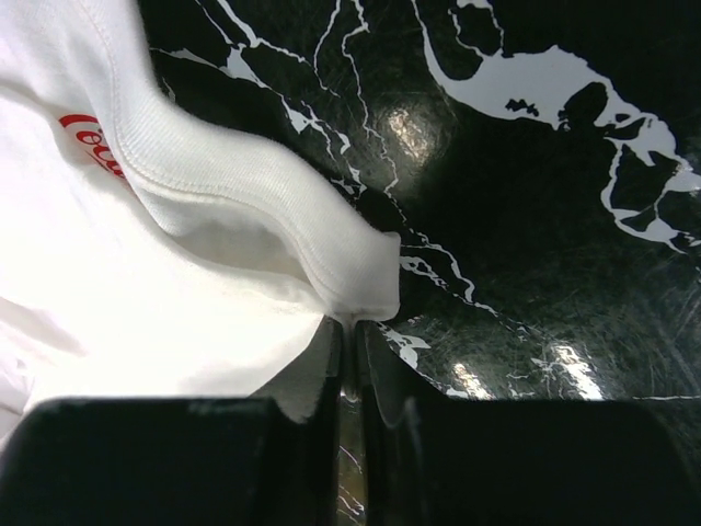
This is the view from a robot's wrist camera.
1. Depth order question: does point (202, 94) come after point (618, 205) going away from the camera?
yes
2. delta depth point (296, 229) vs point (666, 158) in centimetres?
4.5
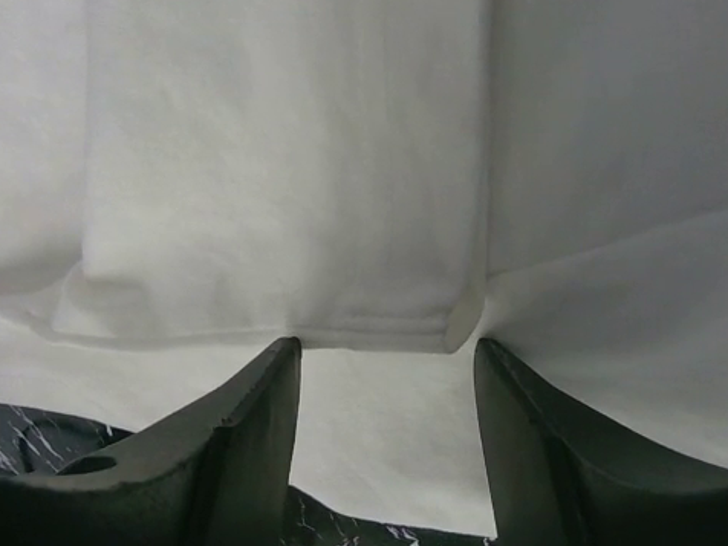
3. Depth order question: does point (549, 124) come after point (273, 141) going away from the camera?
no
4. delta depth point (338, 418) vs point (604, 170) in centimetres?
8.2
